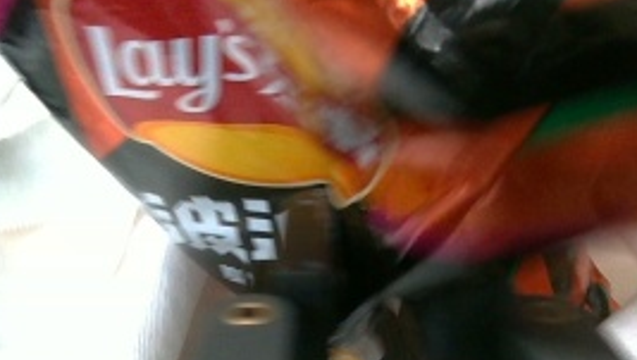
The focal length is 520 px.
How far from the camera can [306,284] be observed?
7.8 cm

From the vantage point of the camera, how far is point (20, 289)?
0.755 feet

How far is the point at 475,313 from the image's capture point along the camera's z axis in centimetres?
7.6

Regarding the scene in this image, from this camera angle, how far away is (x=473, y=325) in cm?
7.6

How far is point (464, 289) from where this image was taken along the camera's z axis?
0.256ft

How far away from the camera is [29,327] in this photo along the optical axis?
0.702 feet

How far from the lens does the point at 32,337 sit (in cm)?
21.1

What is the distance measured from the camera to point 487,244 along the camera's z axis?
7.5cm

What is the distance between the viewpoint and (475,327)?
7.6 centimetres
